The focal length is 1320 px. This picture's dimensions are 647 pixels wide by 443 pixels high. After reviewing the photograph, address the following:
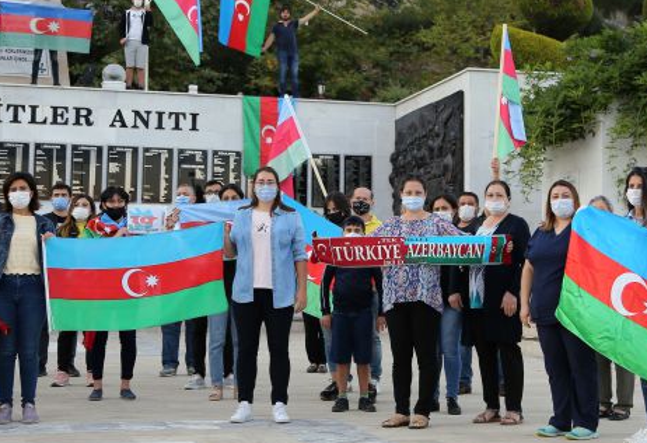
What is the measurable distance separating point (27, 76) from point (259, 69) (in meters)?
11.0

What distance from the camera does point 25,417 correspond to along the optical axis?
9.23 m

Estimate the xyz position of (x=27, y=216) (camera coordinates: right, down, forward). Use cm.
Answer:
(-212, -4, 956)

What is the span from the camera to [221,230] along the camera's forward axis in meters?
11.3

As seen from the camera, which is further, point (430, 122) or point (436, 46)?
point (436, 46)

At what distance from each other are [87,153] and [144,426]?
49.4 feet

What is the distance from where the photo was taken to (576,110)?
16803mm

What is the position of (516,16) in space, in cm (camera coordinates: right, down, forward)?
(542, -577, 3697)

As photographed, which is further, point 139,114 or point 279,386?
point 139,114

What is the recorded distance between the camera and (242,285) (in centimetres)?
936

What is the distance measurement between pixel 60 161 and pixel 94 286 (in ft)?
42.4

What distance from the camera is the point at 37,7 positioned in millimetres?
24621

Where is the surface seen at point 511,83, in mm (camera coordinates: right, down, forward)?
(2412, -1765, 16844)

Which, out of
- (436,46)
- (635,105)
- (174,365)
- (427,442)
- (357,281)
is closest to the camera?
(427,442)

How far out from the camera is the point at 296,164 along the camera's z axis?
16688 millimetres

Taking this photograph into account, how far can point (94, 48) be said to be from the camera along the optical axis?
124 feet

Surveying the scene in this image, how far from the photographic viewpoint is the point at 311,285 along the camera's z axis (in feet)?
39.5

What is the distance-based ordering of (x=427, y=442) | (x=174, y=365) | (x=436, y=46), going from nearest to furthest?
1. (x=427, y=442)
2. (x=174, y=365)
3. (x=436, y=46)

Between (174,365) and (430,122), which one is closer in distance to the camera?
(174,365)

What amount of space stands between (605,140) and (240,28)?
724 centimetres

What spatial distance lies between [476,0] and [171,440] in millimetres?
31807

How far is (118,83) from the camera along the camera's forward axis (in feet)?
78.4

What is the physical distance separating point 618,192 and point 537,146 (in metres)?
1.55
